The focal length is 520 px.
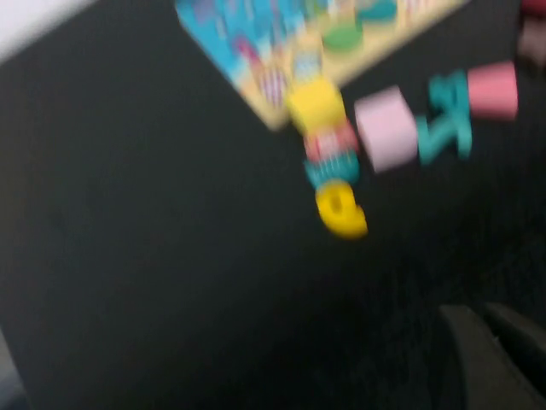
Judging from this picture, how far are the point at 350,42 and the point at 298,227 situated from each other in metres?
0.155

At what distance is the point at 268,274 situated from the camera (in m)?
0.356

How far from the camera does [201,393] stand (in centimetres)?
33.4

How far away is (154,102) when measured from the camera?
1.427 feet

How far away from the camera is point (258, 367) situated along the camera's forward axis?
13.01 inches

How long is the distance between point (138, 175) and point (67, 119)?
0.094 meters

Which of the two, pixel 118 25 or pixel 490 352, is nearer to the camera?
pixel 490 352

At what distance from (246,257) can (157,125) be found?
14.2cm

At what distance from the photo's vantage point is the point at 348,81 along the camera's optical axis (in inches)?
15.42

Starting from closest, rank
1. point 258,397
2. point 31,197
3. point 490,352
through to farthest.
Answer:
point 490,352 < point 258,397 < point 31,197

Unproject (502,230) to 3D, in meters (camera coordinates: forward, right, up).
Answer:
(0.324, 0.141, -0.012)

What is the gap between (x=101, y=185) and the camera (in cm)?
41.6

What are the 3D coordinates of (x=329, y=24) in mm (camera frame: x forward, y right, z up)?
(418, 44, 149)

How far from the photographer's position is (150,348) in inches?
14.06

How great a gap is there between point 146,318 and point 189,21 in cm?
25.7

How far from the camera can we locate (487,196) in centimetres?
33.4

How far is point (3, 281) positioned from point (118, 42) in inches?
8.91

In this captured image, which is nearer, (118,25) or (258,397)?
(258,397)

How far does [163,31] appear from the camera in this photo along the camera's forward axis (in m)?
0.461

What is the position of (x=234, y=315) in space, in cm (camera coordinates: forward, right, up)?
(35.1, -2.8, -7.1)

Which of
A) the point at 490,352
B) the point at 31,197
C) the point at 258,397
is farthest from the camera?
the point at 31,197

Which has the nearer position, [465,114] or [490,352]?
[490,352]

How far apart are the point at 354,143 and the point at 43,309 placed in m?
0.258
